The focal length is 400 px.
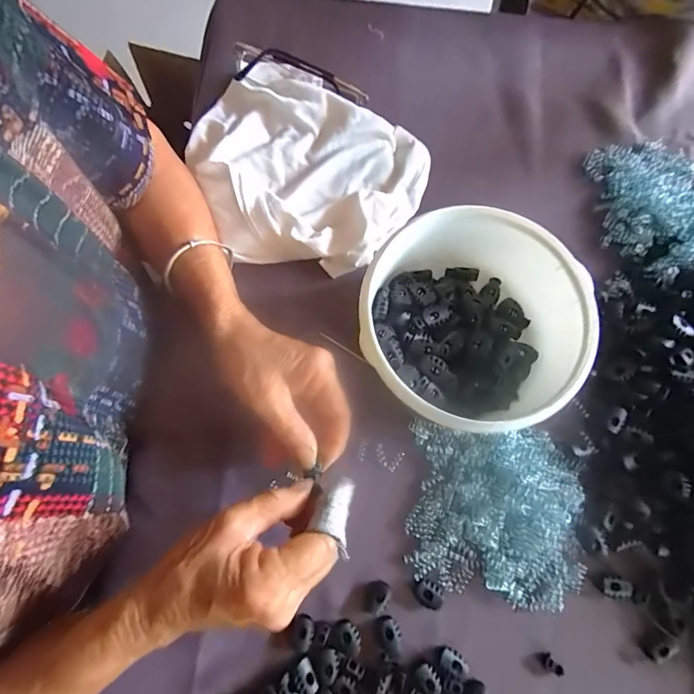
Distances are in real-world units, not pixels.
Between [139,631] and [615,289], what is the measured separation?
0.432m

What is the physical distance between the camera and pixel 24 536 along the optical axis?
0.201m

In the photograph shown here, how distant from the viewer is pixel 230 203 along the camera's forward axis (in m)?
0.347

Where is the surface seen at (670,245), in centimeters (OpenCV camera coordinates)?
(28.4, -8.9, 35.9)

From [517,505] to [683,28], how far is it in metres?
0.516

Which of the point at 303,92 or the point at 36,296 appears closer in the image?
the point at 36,296

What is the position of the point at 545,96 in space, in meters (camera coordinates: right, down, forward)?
(0.204, -0.257, 0.420)

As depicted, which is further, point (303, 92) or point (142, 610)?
point (303, 92)

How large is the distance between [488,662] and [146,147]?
1.495 ft

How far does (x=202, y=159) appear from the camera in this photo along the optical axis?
355mm

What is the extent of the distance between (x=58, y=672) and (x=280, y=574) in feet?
0.433

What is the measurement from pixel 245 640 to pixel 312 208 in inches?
13.68

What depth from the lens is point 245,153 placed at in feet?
1.174

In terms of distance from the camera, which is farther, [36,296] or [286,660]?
[286,660]

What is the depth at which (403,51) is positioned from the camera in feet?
1.419

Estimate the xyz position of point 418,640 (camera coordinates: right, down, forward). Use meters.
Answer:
(0.053, 0.215, 0.294)

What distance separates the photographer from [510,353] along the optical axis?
32.7 centimetres

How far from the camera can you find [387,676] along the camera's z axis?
0.282 metres

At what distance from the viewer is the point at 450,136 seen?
0.422 metres

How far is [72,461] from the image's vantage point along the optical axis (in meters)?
0.220

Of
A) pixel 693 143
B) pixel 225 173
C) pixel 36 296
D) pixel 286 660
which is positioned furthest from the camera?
pixel 693 143

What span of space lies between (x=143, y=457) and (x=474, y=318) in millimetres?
288

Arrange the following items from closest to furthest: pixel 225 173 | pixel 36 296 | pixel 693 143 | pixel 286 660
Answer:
pixel 36 296 < pixel 286 660 < pixel 225 173 < pixel 693 143
